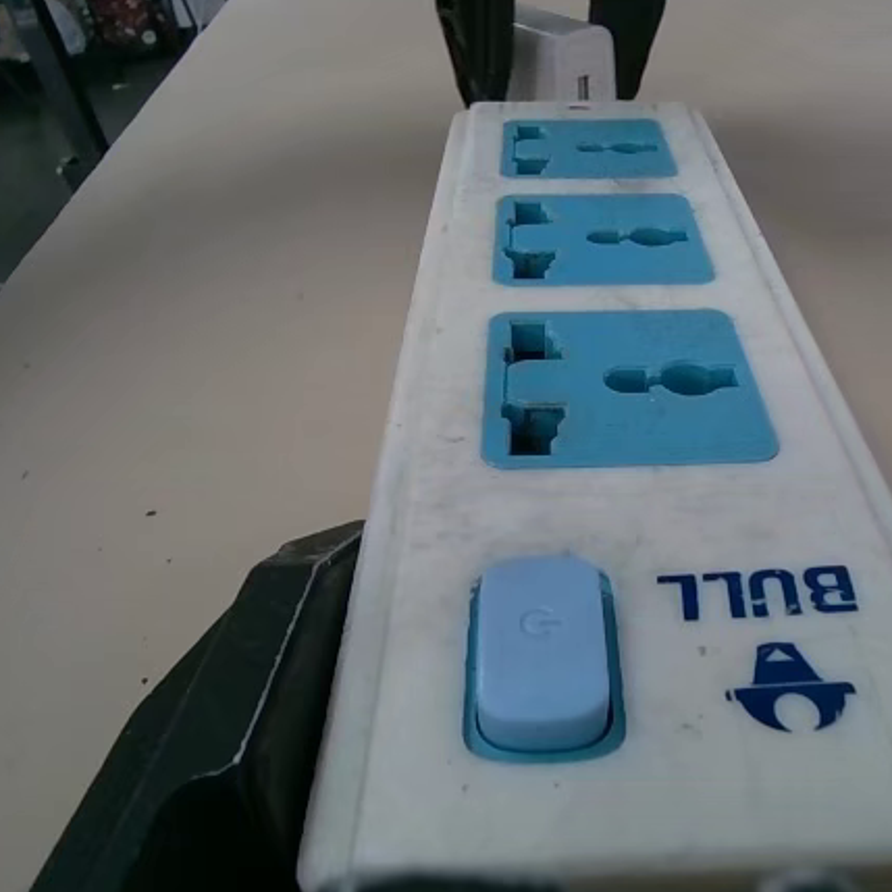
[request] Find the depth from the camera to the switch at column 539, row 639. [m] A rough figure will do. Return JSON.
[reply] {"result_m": 0.07}
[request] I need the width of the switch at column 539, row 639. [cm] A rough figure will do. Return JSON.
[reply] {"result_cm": 1}
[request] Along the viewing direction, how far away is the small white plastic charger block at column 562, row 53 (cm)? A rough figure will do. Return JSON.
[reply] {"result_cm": 22}
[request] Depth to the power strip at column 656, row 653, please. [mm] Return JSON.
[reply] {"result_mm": 68}
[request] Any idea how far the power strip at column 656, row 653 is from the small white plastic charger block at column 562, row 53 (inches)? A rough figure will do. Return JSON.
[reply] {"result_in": 8}
